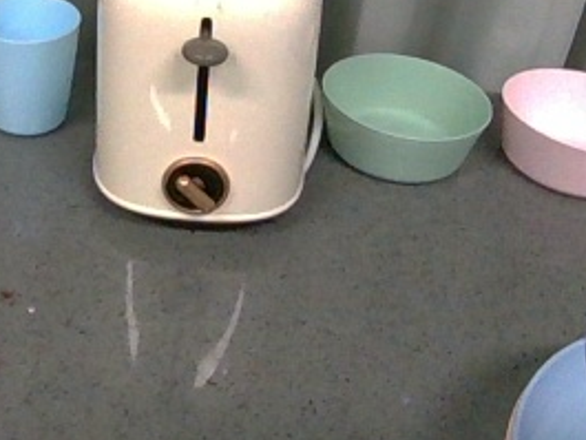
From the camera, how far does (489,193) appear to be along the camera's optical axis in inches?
24.98

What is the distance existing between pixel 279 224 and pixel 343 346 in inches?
4.29

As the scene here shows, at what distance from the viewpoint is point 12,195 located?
562mm

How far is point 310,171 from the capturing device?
62.9cm

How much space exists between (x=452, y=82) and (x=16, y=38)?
32.9cm

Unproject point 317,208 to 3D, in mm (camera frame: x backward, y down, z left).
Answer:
(-595, -8, -14)

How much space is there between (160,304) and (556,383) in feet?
0.674

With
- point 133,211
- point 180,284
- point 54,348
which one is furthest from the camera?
point 133,211

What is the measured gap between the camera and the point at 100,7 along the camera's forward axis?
485mm

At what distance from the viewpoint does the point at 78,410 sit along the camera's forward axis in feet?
1.419

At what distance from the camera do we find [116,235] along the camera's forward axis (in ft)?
1.790

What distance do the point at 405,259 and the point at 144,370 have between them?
18.5 centimetres

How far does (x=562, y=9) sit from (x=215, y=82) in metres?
0.338

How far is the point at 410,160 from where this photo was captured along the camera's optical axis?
0.616 metres

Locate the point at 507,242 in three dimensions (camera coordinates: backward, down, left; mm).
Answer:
(-592, 12, -133)

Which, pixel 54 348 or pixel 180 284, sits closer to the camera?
pixel 54 348

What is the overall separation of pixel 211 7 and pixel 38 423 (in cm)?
22.8

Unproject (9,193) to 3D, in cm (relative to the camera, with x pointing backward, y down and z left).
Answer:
(-56.4, -1.7, 18.6)

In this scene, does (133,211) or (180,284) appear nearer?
(180,284)

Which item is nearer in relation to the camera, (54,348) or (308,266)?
(54,348)

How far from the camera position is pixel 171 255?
538 millimetres

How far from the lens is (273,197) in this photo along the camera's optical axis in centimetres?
54.3

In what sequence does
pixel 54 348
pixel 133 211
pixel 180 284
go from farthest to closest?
pixel 133 211 → pixel 180 284 → pixel 54 348
